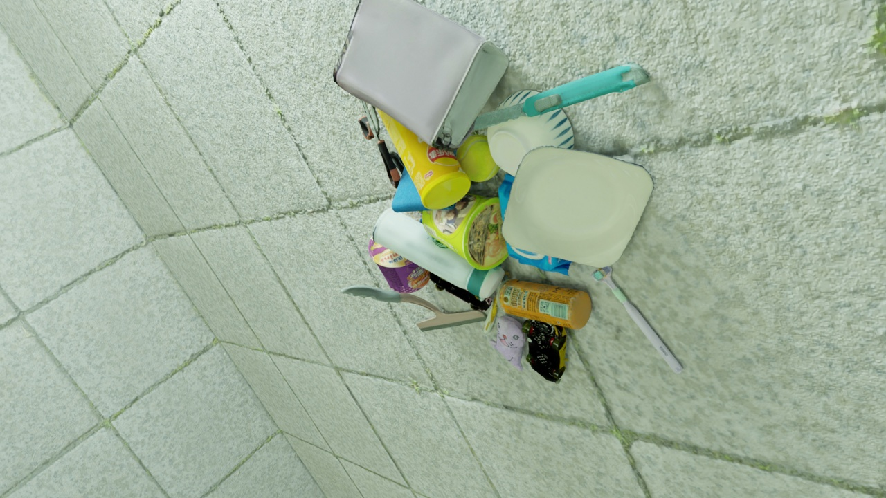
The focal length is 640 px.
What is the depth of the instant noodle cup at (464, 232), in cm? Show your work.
Opposite edges: (421, 222), (501, 222)
Actual size across the view ≈ 12.3 cm
Apparent size = 501 - 421 = 80 px
Depth = focal length × actual size / apparent size = 640 × 12.3 / 80 = 98.4 cm
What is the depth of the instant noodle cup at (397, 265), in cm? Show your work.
Opposite edges: (368, 246), (429, 282)
Actual size across the view ≈ 12.9 cm
Apparent size = √((429 - 368)² + (282 - 246)²) = 71 px
Depth = focal length × actual size / apparent size = 640 × 12.9 / 71 = 116.3 cm
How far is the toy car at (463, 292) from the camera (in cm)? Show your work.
Opposite edges: (429, 277), (491, 303)
Actual size across the view ≈ 11.8 cm
Apparent size = √((491 - 429)² + (303 - 277)²) = 67 px
Depth = focal length × actual size / apparent size = 640 × 11.8 / 67 = 112.7 cm
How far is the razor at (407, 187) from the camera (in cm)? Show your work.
Opposite edges: (391, 152), (419, 212)
Actual size across the view ≈ 11.1 cm
Apparent size = √((419 - 391)² + (212 - 152)²) = 66 px
Depth = focal length × actual size / apparent size = 640 × 11.1 / 66 = 107.6 cm
